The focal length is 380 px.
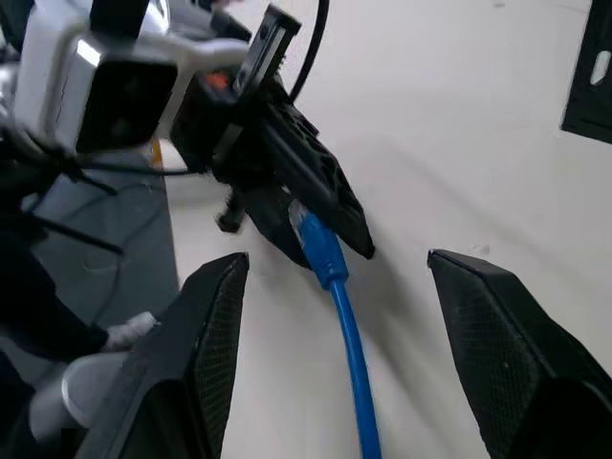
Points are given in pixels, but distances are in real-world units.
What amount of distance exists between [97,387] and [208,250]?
22.9cm

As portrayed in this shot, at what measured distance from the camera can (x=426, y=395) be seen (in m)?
0.160

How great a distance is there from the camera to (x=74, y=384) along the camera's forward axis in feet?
1.198

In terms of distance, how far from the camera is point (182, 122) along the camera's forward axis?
165 millimetres

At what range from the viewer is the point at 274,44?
14.3cm

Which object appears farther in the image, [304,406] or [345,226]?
[304,406]

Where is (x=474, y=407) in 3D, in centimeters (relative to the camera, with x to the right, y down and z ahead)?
(3.6, 3.7, 7.7)

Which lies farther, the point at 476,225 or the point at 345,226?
the point at 476,225

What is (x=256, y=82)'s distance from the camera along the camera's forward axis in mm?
149

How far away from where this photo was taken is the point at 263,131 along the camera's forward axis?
15.7cm

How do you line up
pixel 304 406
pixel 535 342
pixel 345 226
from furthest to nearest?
pixel 304 406 → pixel 345 226 → pixel 535 342

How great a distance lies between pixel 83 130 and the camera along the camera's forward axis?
0.421 feet

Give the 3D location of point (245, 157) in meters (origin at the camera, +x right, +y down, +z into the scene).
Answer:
(-0.025, -0.033, 0.169)

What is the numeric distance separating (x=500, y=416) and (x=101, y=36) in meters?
0.152

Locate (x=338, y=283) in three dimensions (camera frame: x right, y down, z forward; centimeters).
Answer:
(1.2, 1.7, 12.1)

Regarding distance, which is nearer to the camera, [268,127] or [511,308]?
[511,308]

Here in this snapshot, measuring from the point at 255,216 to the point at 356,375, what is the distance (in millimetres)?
90

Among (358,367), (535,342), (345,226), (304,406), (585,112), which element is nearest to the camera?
(535,342)

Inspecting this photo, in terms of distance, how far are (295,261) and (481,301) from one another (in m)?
0.099

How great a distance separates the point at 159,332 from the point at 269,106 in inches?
4.60

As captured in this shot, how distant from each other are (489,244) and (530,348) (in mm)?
153

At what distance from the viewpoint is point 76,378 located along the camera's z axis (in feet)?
1.215

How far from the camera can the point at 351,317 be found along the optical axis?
11.3 centimetres
